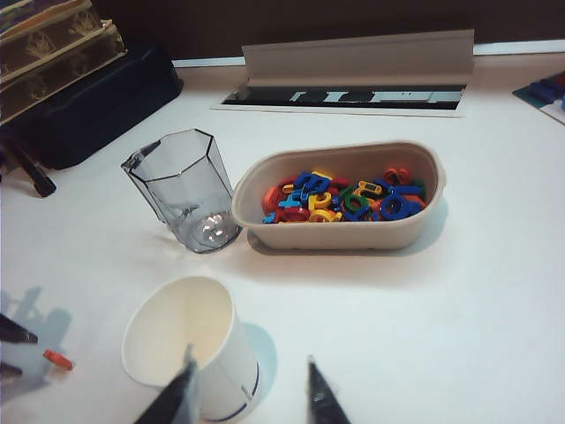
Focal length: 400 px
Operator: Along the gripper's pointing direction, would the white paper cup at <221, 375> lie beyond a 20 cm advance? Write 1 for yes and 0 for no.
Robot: 0
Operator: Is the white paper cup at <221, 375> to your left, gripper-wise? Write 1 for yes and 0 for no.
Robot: 1
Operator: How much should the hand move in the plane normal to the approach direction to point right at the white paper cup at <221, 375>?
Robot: left: 3.1 cm, down: 12.0 cm
